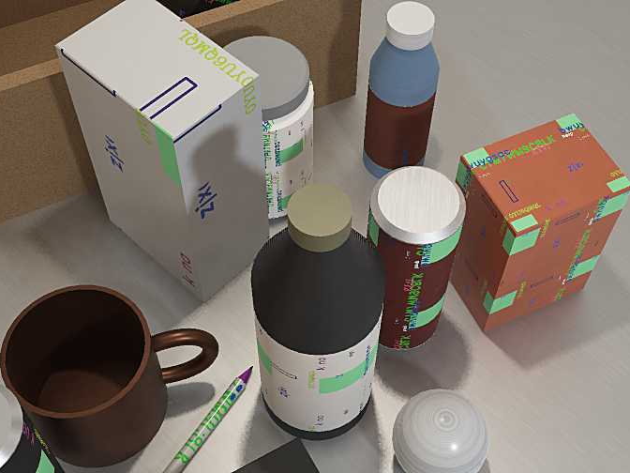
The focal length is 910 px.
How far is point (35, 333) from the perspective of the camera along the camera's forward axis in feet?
1.781

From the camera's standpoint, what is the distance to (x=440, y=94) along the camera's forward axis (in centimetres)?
72.3

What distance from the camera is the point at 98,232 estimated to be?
0.648 m

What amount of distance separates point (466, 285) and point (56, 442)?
10.75 inches

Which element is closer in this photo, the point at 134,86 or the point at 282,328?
the point at 282,328

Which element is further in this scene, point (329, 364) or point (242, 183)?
point (242, 183)

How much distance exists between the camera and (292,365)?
0.481 m

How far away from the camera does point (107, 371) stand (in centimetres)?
58.4

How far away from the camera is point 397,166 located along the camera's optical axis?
25.90 inches

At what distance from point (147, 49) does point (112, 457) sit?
0.785 ft

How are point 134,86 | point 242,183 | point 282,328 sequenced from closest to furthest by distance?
point 282,328 < point 134,86 < point 242,183

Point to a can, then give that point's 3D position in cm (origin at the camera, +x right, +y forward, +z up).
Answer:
[414,250], at (5.4, 49.4, -0.7)

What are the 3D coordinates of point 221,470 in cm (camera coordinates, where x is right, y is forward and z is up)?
(-5.6, 55.2, -14.1)

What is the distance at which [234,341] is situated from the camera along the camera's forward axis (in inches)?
23.65

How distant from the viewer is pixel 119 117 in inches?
20.08

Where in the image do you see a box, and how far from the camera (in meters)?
[533, 219], 0.511 meters

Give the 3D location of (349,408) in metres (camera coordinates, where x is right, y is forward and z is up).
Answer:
(0.020, 0.536, -0.101)

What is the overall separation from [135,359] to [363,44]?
0.328 meters

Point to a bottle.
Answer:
(401, 91)

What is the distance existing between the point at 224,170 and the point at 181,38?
0.078m
